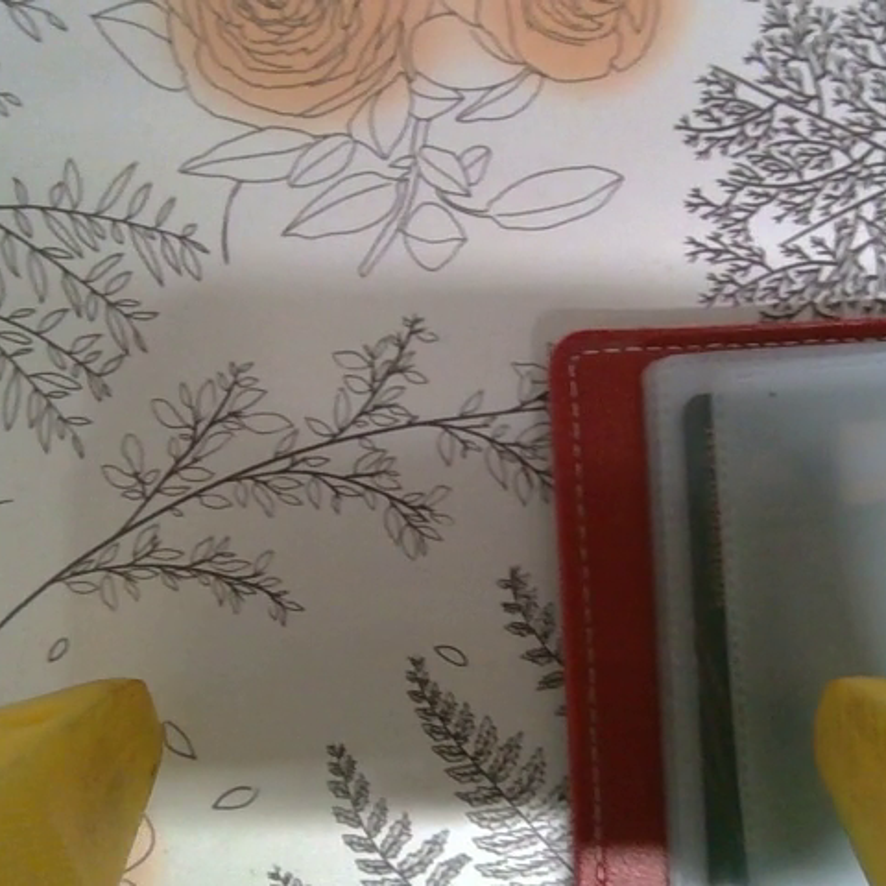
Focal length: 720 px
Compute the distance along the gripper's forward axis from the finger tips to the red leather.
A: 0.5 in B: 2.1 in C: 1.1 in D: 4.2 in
C: 1.1 in
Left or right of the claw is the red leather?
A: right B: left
A: right
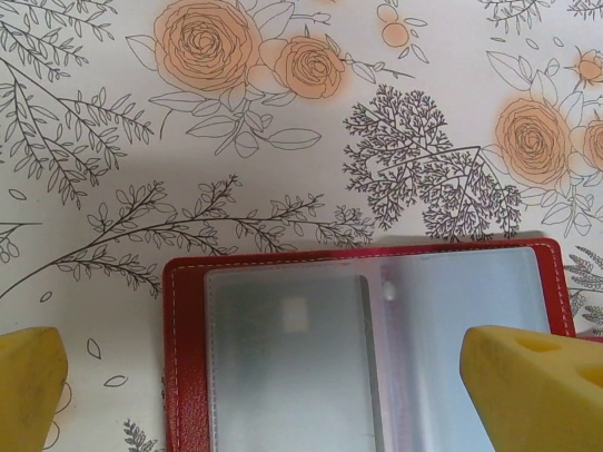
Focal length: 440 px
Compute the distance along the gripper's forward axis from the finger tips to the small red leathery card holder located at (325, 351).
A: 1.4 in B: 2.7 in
A: 1.4 in
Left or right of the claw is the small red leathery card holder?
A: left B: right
B: right
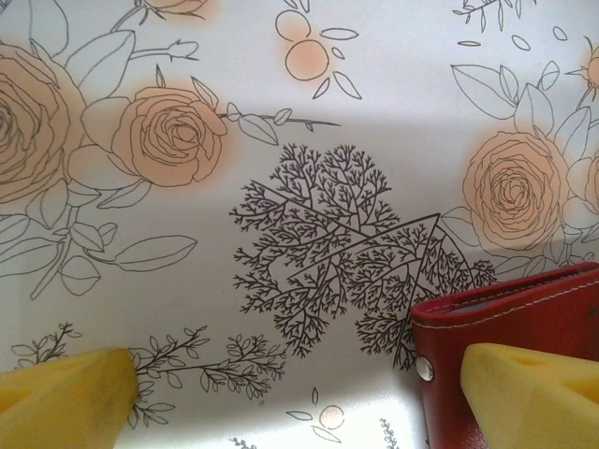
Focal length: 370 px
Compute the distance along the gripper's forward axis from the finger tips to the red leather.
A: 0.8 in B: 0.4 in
B: 0.4 in
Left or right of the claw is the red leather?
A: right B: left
A: right
